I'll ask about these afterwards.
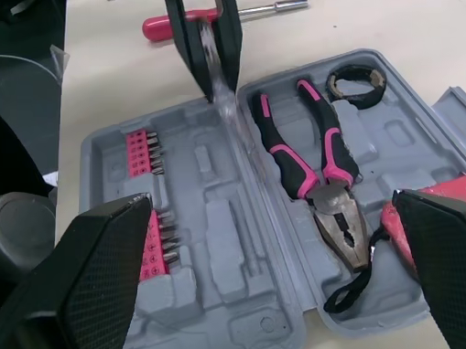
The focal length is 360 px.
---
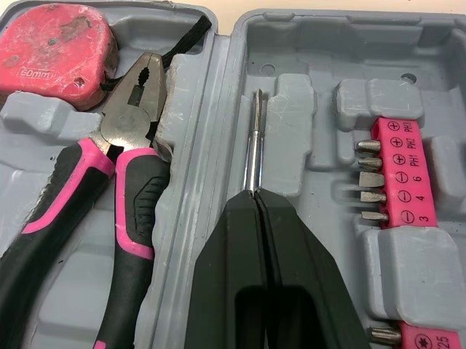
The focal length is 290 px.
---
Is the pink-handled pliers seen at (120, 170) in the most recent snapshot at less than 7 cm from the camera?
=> No
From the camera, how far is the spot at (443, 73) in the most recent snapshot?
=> 14.2 cm
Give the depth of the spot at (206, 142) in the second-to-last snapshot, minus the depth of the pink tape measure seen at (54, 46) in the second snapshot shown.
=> 13.9 cm
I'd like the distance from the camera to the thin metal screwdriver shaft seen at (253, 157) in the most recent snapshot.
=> 11.5 cm
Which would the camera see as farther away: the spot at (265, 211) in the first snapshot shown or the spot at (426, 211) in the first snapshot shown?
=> The spot at (265, 211) in the first snapshot shown
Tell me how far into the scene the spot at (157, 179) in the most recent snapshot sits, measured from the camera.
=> 11.2 cm
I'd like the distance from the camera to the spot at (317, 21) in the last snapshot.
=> 14.3 cm
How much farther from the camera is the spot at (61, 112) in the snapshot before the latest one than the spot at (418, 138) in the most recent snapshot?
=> 24.9 cm
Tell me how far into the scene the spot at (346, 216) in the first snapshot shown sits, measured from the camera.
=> 21.0 cm
